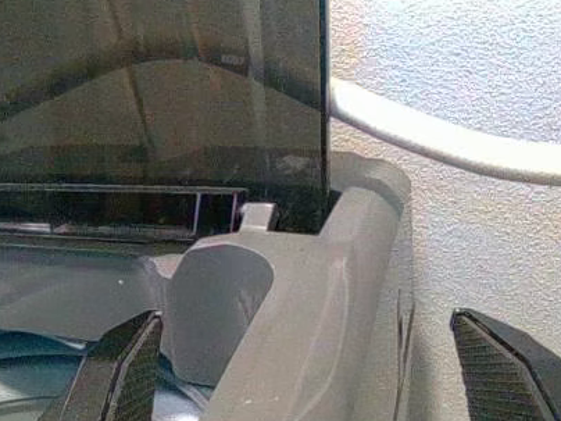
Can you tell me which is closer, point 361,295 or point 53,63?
point 361,295

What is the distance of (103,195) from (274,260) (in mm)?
124

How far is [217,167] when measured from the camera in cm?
28.9

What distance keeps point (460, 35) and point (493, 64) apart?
31 millimetres

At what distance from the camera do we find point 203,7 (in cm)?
26.4

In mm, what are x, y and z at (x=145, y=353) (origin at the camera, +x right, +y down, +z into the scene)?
(-24, 26, 97)

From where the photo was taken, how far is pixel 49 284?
315 mm

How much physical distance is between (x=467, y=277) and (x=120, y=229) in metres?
0.286

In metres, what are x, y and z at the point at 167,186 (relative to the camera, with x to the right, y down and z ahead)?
(-0.059, -0.012, 0.291)

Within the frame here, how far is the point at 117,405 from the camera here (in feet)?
0.262

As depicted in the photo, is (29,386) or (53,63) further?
(29,386)

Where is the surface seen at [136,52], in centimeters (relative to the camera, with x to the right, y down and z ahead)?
(-7.3, -8.0, 28.5)

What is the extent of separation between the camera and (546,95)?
40.1cm

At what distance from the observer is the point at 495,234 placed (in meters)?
0.441

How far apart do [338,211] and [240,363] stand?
10.7cm

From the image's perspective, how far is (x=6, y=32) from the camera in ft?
1.012

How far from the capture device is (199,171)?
29.5 cm

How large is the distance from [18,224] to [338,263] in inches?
8.47

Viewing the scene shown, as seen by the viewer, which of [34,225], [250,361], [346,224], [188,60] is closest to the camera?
[250,361]

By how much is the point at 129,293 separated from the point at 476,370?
22.1cm

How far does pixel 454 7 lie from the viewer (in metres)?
0.401

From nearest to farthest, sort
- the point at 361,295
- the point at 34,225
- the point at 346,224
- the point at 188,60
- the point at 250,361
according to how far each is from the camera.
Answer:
the point at 250,361
the point at 361,295
the point at 346,224
the point at 188,60
the point at 34,225

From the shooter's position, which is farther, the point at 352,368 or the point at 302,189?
the point at 302,189
